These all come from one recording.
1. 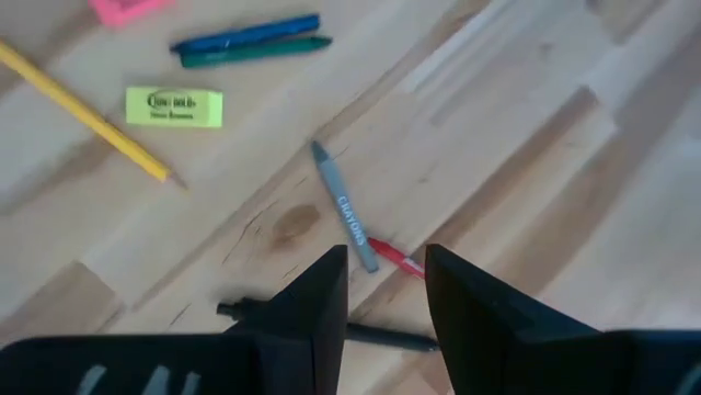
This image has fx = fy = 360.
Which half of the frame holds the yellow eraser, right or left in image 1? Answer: Left
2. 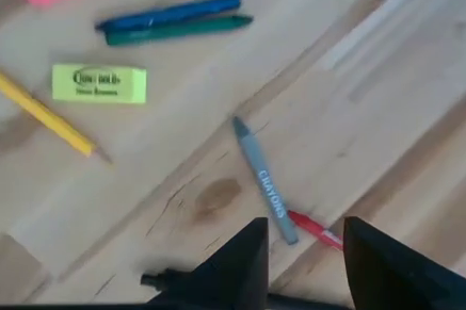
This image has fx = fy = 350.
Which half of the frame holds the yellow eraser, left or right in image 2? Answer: Left
